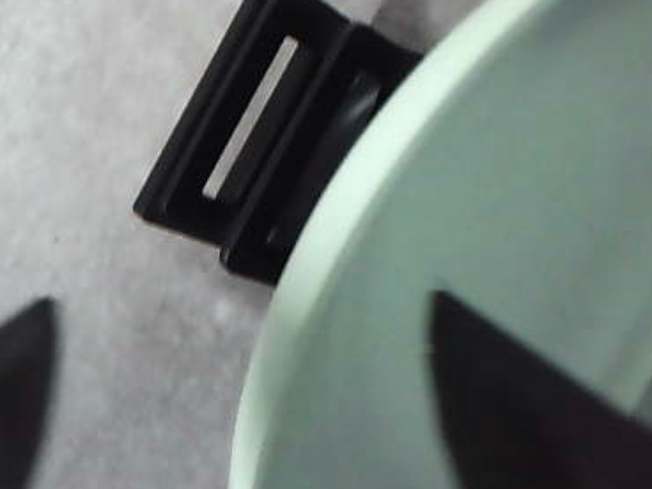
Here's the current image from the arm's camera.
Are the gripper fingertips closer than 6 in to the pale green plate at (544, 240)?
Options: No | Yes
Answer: Yes
